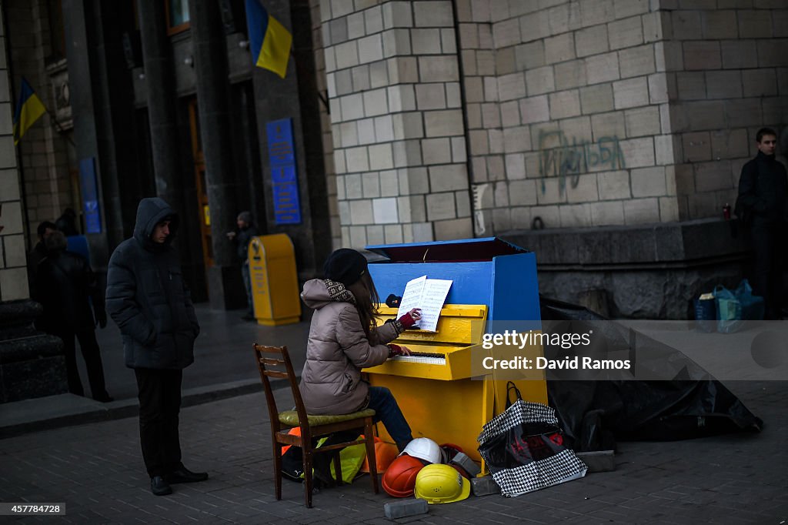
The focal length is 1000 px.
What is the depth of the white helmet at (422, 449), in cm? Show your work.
Endpoints: (406, 446), (443, 458)
Real span ≈ 23.2 cm
Apparent span = √((443 - 406)² + (458 - 446)²) = 39 px
Depth = focal length × real span / apparent span = 1000 × 23.2 / 39 = 594.9 cm
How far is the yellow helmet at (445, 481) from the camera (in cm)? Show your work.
Endpoints: (414, 485), (470, 484)
Real span ≈ 31.3 cm
Apparent span = √((470 - 414)² + (485 - 484)²) = 56 px
Depth = focal length × real span / apparent span = 1000 × 31.3 / 56 = 558.9 cm
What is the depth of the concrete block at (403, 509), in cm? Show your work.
Endpoints: (384, 511), (428, 505)
Real span ≈ 24.4 cm
Apparent span = √((428 - 384)² + (511 - 505)²) = 44 px
Depth = focal length × real span / apparent span = 1000 × 24.4 / 44 = 554.5 cm
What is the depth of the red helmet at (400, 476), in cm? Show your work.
Endpoints: (408, 455), (392, 497)
Real span ≈ 26.0 cm
Apparent span = √((408 - 392)² + (497 - 455)²) = 45 px
Depth = focal length × real span / apparent span = 1000 × 26.0 / 45 = 577.8 cm
